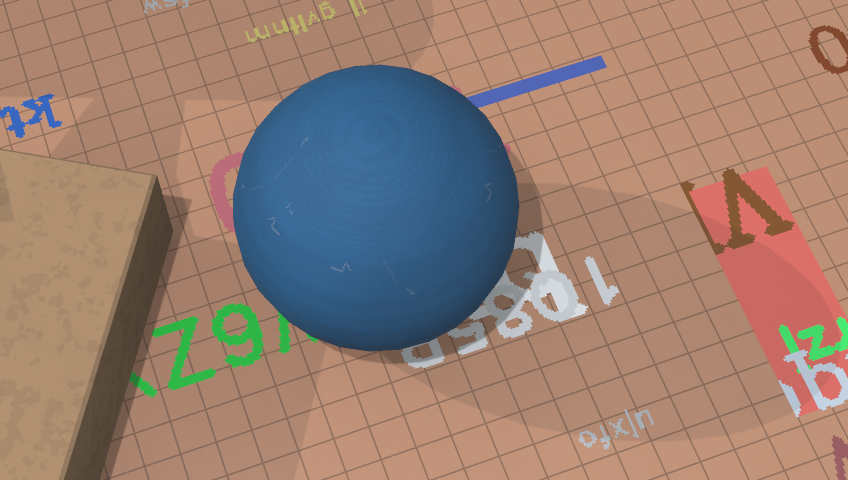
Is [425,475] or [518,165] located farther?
[518,165]

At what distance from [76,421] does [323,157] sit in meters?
0.073

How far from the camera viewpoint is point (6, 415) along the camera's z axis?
33.7 cm

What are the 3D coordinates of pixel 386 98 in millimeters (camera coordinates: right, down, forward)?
(-7, -28, 334)

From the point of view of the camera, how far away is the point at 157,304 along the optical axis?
1.242ft

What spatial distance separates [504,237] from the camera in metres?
0.343

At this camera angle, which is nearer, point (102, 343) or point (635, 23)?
point (102, 343)

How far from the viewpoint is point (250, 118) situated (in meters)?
0.401

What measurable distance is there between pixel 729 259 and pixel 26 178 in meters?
0.159

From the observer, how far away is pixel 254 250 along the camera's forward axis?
1.114ft

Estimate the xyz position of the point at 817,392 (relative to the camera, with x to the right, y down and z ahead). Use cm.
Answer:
(8.7, 3.4, 36.8)

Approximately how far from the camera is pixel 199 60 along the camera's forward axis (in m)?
0.409

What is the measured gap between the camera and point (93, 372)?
0.341 m

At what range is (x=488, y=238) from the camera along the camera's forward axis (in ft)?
1.106

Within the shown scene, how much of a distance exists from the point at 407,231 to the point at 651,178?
89 millimetres

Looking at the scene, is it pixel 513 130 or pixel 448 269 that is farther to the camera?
pixel 513 130

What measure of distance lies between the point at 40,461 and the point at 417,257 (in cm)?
8.5

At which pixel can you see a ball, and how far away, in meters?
[375, 208], 0.325 meters
